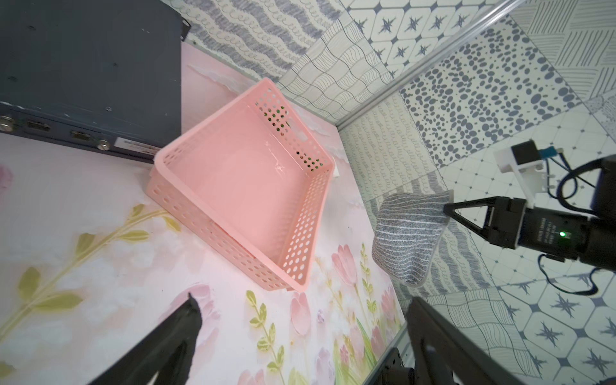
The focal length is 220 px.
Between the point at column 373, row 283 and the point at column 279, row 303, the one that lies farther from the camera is the point at column 373, row 283.
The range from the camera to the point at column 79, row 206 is 23.5 cm.
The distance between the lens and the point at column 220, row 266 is 32.1 cm.
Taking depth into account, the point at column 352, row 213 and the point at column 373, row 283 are 20.2 cm apart.
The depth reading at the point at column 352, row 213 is 70.2 cm.
